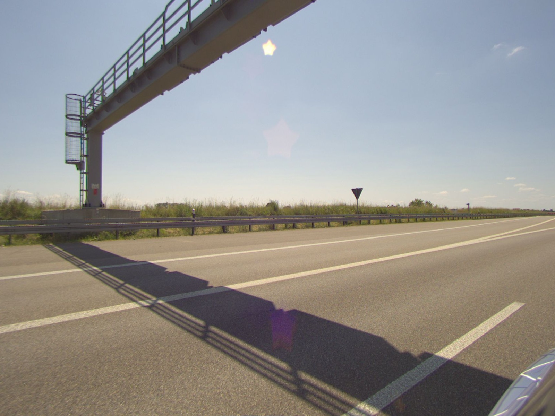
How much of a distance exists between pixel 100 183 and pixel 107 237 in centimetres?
358

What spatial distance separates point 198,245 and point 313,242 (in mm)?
4616

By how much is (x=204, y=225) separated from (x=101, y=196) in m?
5.48

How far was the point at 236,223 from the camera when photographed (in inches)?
775

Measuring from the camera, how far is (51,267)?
8023 mm

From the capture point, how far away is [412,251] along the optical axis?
38.8 ft

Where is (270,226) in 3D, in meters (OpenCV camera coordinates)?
(-0.49, 1.13, 22.19)

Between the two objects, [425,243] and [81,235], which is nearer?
[425,243]

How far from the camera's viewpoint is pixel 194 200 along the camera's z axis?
21.5 metres

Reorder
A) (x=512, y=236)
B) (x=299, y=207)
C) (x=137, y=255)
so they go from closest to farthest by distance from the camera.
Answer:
(x=137, y=255), (x=512, y=236), (x=299, y=207)

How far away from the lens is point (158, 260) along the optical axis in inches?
360

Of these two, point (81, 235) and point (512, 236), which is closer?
point (81, 235)

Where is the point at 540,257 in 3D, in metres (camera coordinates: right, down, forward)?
(7.72, 1.41, 10.69)

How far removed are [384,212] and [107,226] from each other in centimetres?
2486

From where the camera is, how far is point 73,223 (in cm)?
1564

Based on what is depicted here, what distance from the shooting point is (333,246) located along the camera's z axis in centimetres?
1291

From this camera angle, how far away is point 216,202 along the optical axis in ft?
77.5

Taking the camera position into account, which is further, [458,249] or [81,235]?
[81,235]

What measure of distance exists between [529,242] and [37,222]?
20.2m

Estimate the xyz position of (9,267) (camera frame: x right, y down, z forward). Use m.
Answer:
(-6.36, 1.37, 7.81)

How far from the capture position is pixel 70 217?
1557cm

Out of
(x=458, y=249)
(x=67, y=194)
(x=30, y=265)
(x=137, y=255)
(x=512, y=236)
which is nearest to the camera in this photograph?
(x=30, y=265)

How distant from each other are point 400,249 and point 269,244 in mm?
4714
